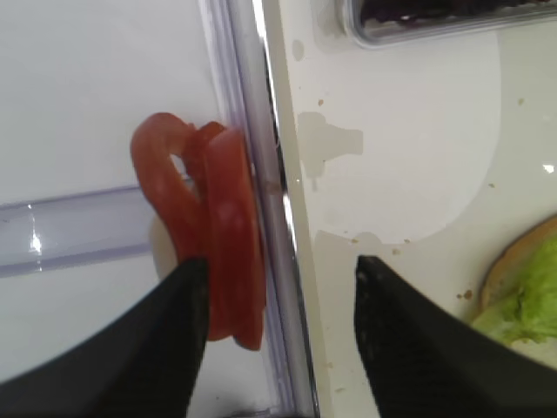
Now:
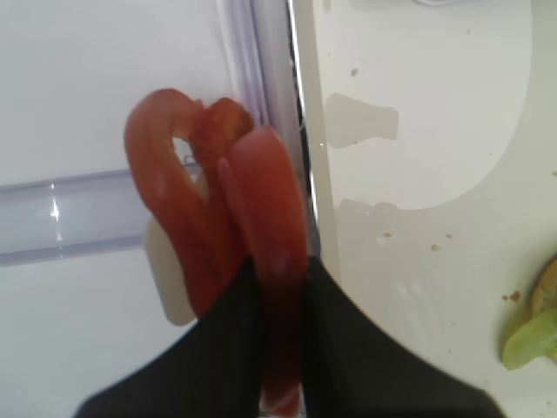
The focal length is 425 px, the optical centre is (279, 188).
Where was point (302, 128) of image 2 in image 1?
[278, 146]
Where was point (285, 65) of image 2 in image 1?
[264, 97]
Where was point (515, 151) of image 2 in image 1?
[456, 166]
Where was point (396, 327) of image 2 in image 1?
hidden
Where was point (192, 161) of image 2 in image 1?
[187, 177]
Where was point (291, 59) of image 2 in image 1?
[268, 91]
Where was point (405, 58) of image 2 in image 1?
[360, 91]
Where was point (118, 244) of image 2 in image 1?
[120, 251]
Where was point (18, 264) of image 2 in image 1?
[30, 271]
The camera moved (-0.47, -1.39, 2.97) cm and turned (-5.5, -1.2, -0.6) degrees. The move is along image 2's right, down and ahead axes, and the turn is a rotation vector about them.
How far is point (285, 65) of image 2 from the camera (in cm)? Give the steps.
Match in image 1: (264, 97)
Lens distortion: small
Without the rotation = (264, 97) rotated by (5.5, 1.2, 0.6) degrees = (274, 53)
Shift in y = 53 - 65 = -12 px
Pixels from centre = 53 - 188 = -135 px
Depth = (focal length * move down - pixels from centre * move ahead) / shift = (425 * (-1.39) - (-135) * 2.97) / (-12) = (-590.75 - (-400.95)) / (-12) = -189.8 / (-12) = 15.8 cm
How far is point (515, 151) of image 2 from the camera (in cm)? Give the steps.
Match in image 1: (456, 166)
Lens distortion: small
Without the rotation = (456, 166) rotated by (5.5, 1.2, 0.6) degrees = (469, 126)
Shift in x = 469 - 515 = -46 px
Pixels from centre = 469 - 279 = 190 px
Depth = (focal length * move right - pixels from centre * move ahead) / shift = (425 * (-0.47) - 190 * 2.97) / (-46) = (-199.75 - 564.3) / (-46) = -764.05 / (-46) = 16.6 cm
